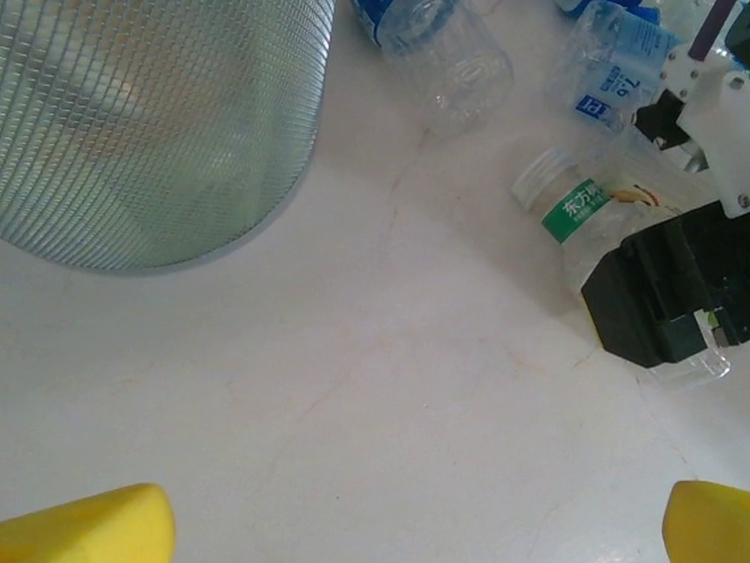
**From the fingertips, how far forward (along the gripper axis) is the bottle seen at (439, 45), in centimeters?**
29.6 cm

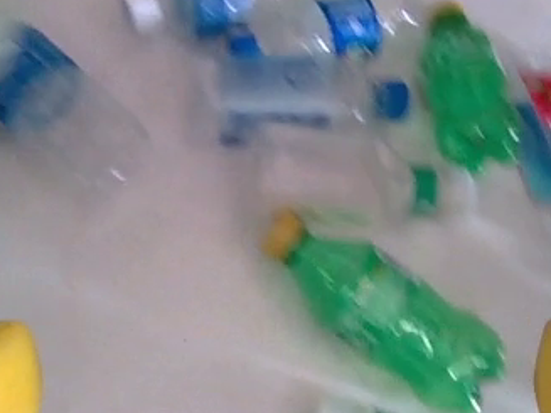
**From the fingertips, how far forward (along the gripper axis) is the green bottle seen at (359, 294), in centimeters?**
23.4 cm

